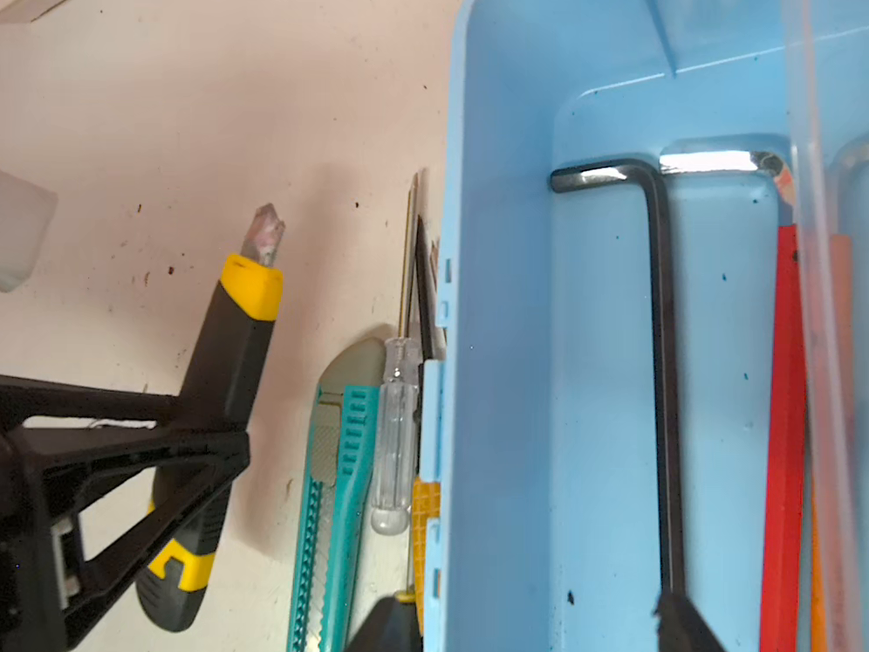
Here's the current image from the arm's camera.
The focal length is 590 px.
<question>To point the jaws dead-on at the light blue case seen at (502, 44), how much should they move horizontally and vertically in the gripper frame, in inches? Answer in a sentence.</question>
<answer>The in-plane displacement from the gripper axis to the light blue case seen at (502, 44) amounts to 0.1 in left and 2.7 in up.</answer>
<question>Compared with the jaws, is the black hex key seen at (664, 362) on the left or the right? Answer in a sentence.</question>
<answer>In this image, the black hex key seen at (664, 362) sits on the gripper's right.</answer>
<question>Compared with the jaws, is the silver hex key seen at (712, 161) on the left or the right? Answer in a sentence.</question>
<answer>In this image, the silver hex key seen at (712, 161) sits on the gripper's right.</answer>
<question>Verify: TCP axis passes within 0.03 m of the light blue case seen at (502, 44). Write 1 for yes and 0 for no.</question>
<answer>0</answer>
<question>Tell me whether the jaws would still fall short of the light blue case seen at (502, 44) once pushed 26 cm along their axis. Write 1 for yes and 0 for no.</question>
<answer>0</answer>
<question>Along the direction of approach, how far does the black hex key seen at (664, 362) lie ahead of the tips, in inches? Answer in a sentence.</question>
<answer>The forward offset of the black hex key seen at (664, 362) from the gripper's fingertips along the tool axis is 4.3 in.</answer>
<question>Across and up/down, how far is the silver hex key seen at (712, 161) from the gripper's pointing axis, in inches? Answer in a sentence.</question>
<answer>The sideways and vertical offset from the gripper's axis to the silver hex key seen at (712, 161) is 2.8 in right and 1.2 in up.</answer>
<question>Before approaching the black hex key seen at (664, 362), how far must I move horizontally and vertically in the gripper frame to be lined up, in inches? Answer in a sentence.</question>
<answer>The alignment correction needed for the black hex key seen at (664, 362) in the gripper frame is 2.1 in right and 1.0 in down.</answer>
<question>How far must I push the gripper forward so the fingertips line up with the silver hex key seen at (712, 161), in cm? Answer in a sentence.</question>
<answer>For the fingertips to be even with the silver hex key seen at (712, 161), the arm must advance 14.7 cm.</answer>
